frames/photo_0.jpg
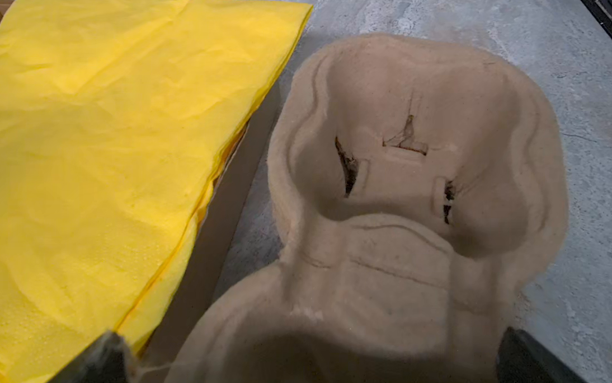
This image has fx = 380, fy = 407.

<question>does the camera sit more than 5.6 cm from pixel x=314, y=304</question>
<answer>Yep.</answer>
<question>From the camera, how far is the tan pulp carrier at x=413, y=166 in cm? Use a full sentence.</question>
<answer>The tan pulp carrier at x=413, y=166 appears at a camera distance of 18.0 cm.</answer>
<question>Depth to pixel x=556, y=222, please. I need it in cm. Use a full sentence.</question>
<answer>Pixel x=556, y=222 has a depth from the camera of 12.3 cm.</answer>
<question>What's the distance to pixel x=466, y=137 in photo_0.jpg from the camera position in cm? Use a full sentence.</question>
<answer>Pixel x=466, y=137 in photo_0.jpg appears at a camera distance of 17.7 cm.</answer>
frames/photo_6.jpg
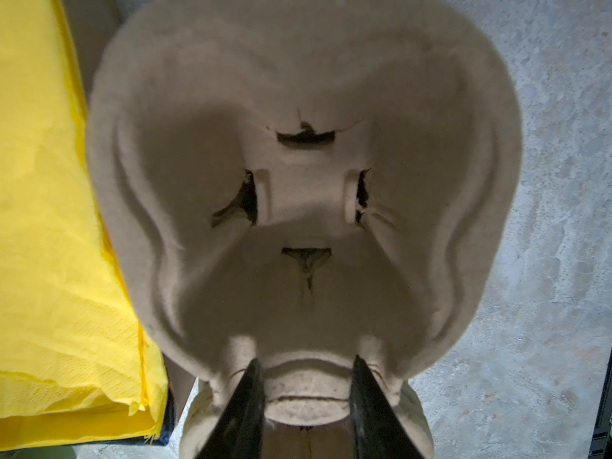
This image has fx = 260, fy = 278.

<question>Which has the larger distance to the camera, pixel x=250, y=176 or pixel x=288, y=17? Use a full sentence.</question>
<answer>Of pixel x=250, y=176 and pixel x=288, y=17, the more distant from the viewpoint is pixel x=250, y=176.</answer>
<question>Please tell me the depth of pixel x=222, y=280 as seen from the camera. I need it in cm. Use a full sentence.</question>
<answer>Looking through the camera, pixel x=222, y=280 is about 10.0 cm away.</answer>
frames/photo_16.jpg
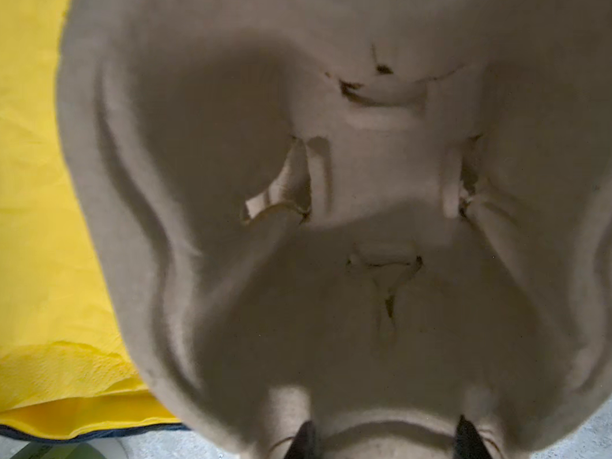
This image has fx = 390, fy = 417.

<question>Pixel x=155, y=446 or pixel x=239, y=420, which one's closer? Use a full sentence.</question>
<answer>Comparing how far pixel x=239, y=420 and pixel x=155, y=446 are from the camera, the nearer is pixel x=239, y=420.</answer>
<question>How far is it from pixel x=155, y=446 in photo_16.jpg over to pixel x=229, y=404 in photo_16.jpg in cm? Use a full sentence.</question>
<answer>The estimated distance from pixel x=229, y=404 in photo_16.jpg to pixel x=155, y=446 in photo_16.jpg is 25.1 cm.</answer>
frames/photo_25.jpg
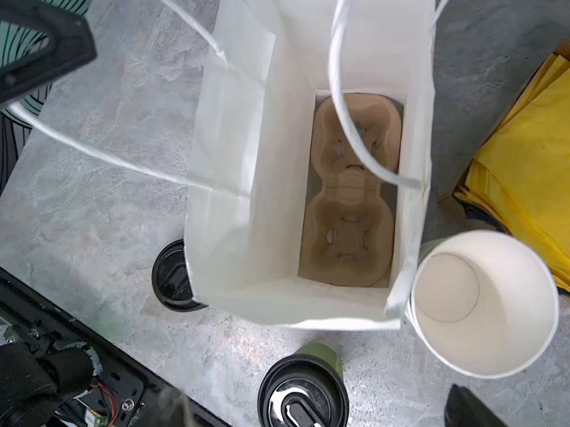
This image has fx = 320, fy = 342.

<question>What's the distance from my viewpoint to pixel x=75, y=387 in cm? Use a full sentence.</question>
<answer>The z-distance from the camera to pixel x=75, y=387 is 43.1 cm.</answer>
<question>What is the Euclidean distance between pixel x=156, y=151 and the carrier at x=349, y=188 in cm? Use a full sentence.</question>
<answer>The estimated distance from the carrier at x=349, y=188 to pixel x=156, y=151 is 29.6 cm.</answer>
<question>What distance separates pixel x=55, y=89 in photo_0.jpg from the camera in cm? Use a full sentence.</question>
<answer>The distance between the lens and pixel x=55, y=89 in photo_0.jpg is 20.4 cm.</answer>
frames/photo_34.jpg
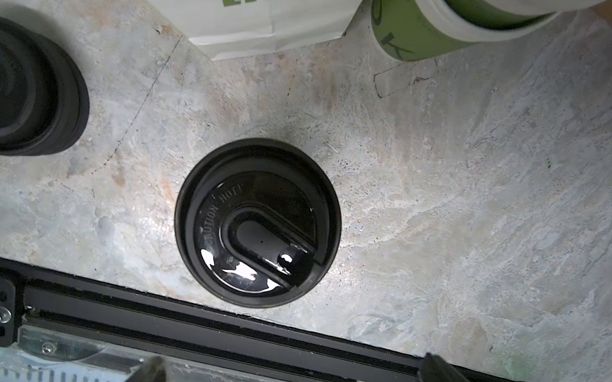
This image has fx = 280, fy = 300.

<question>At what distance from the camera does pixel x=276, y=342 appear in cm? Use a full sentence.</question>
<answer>By my estimate, pixel x=276, y=342 is 28.5 cm from the camera.</answer>
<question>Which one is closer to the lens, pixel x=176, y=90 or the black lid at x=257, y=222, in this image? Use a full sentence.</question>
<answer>Weighing pixel x=176, y=90 against the black lid at x=257, y=222 for camera distance, the nearer is the black lid at x=257, y=222.</answer>
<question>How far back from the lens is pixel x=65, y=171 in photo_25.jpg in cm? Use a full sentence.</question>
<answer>Pixel x=65, y=171 in photo_25.jpg has a depth from the camera of 52.7 cm.</answer>
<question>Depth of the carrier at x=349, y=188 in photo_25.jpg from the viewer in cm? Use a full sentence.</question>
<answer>Looking through the camera, the carrier at x=349, y=188 in photo_25.jpg is about 37.5 cm away.</answer>
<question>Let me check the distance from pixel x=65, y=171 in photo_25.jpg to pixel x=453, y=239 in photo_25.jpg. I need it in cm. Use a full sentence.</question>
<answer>Pixel x=65, y=171 in photo_25.jpg and pixel x=453, y=239 in photo_25.jpg are 55.7 cm apart.</answer>
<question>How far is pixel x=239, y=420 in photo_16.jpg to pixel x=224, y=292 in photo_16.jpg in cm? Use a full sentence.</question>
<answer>Pixel x=239, y=420 in photo_16.jpg and pixel x=224, y=292 in photo_16.jpg are 2.6 cm apart.</answer>
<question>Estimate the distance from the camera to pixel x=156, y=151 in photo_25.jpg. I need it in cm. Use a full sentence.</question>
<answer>From the lens, pixel x=156, y=151 in photo_25.jpg is about 49.5 cm away.</answer>
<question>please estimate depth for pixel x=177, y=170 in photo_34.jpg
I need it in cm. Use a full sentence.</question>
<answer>The camera sees pixel x=177, y=170 in photo_34.jpg at a depth of 24.8 cm.</answer>
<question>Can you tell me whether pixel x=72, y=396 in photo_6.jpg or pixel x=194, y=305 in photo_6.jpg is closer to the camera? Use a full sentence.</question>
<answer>Of the two, pixel x=72, y=396 in photo_6.jpg and pixel x=194, y=305 in photo_6.jpg, the one nearest the camera is pixel x=194, y=305 in photo_6.jpg.</answer>
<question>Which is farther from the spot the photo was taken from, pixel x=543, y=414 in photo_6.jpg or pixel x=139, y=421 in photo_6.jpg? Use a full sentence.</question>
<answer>Of pixel x=543, y=414 in photo_6.jpg and pixel x=139, y=421 in photo_6.jpg, the more distant from the viewpoint is pixel x=543, y=414 in photo_6.jpg.</answer>
